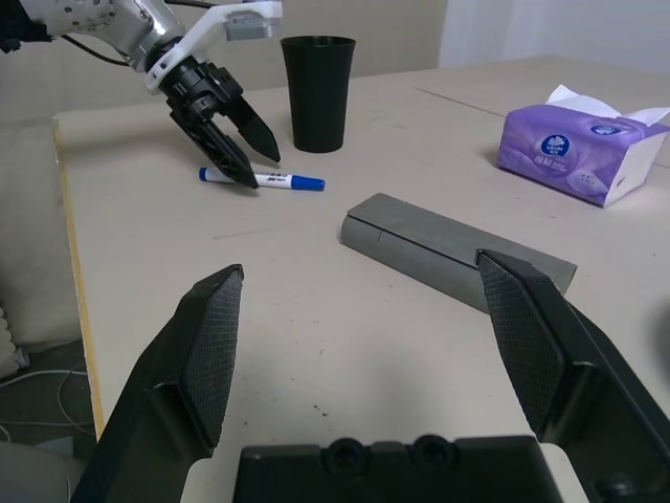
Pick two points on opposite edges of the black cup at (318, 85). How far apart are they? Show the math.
True span ≈ 13.7 cm
Opposite edges: (318, 36), (318, 153)
Apparent span = 153 - 36 = 117 px
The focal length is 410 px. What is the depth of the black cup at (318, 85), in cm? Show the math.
Depth = focal length · true span / apparent span = 410 · 13.7 / 117 = 48.0 cm
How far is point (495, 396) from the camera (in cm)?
21.7
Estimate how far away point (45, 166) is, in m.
1.000
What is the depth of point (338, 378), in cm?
22.6
